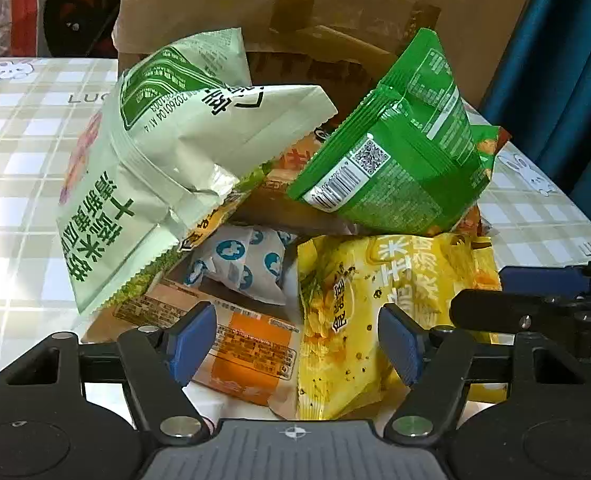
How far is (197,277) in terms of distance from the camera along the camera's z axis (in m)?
0.223

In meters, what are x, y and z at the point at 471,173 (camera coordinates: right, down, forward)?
(0.101, -0.038, 0.210)

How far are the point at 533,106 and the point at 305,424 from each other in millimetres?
793

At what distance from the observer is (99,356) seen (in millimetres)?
84

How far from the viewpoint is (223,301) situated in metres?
0.208

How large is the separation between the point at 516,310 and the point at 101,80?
17.55 inches

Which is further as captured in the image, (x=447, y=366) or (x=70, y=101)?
(x=70, y=101)

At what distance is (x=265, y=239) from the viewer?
0.240 meters

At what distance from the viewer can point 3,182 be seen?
24.2 cm

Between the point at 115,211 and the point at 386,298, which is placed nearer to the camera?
the point at 115,211

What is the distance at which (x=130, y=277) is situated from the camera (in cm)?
16.2

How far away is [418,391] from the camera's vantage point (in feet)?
0.239

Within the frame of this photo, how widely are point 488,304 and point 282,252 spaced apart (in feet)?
0.414

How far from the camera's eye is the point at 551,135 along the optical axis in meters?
0.611

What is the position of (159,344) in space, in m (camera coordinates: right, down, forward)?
(-0.036, 0.028, 0.097)

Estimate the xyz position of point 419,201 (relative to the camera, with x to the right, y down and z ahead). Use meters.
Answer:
(0.067, -0.021, 0.207)

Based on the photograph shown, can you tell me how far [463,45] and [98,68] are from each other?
406 mm

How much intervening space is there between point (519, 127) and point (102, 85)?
2.399ft

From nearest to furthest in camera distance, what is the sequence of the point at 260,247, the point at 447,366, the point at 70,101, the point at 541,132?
the point at 447,366 < the point at 260,247 < the point at 70,101 < the point at 541,132

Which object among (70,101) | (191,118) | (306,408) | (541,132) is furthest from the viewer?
(541,132)

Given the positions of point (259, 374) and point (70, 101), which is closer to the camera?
point (259, 374)

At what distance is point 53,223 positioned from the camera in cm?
23.1

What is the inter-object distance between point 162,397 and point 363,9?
290mm
